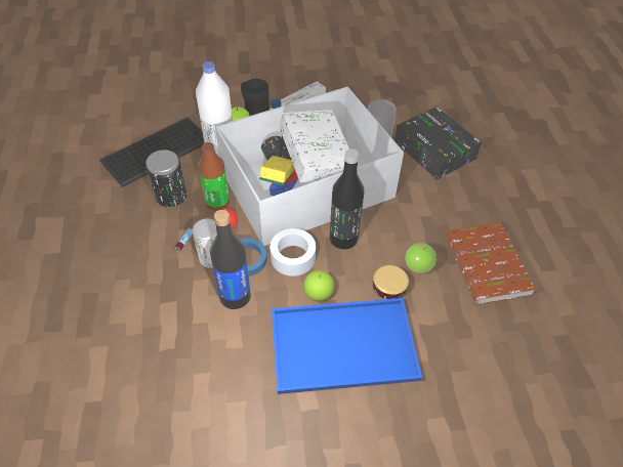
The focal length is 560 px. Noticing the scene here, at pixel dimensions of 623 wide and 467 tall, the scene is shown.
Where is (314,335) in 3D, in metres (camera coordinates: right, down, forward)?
(0.006, 0.235, 1.300)

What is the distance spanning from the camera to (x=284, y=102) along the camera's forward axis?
69.40 inches

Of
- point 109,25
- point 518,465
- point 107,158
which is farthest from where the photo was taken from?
point 109,25

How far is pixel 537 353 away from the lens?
1283mm

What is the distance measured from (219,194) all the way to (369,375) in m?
0.609

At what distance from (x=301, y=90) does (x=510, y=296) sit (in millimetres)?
906

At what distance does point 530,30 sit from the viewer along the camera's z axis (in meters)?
2.109

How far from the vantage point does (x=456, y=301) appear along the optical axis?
4.484 ft

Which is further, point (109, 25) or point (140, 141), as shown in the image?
point (109, 25)

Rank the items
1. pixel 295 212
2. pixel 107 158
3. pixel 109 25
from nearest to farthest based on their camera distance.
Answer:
pixel 295 212
pixel 107 158
pixel 109 25

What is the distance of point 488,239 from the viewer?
145.4 cm

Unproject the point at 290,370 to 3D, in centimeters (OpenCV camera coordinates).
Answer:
(-4.6, 30.2, 124.6)

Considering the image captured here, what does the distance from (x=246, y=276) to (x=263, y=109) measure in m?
0.654

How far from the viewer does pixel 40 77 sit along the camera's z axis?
6.212ft

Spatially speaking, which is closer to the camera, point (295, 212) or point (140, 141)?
point (295, 212)

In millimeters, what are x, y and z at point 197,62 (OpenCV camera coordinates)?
(-396, -591, 1955)

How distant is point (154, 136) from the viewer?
1693mm

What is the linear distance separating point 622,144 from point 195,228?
51.36 inches

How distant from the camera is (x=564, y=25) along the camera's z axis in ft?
7.001

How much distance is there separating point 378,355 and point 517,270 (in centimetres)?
42.0

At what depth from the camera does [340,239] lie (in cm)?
143.0

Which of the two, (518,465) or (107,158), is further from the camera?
(107,158)

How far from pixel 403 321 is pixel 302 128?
55.1 cm
